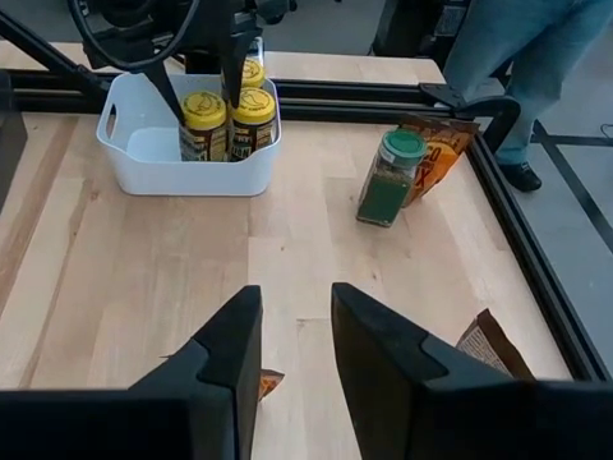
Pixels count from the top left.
**Is the gripper's aim off the yellow lid @ column 203, row 104 by no more than 30mm? Return JSON.**
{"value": false}

**Left or right of the claw is the yellow-lidded spice jar @ column 203, row 133? Return JSON.**
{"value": "left"}

**how far is the hand from the packet @ column 447, row 134 at the finger tips
Use mm. Return JSON.**
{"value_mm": 389}

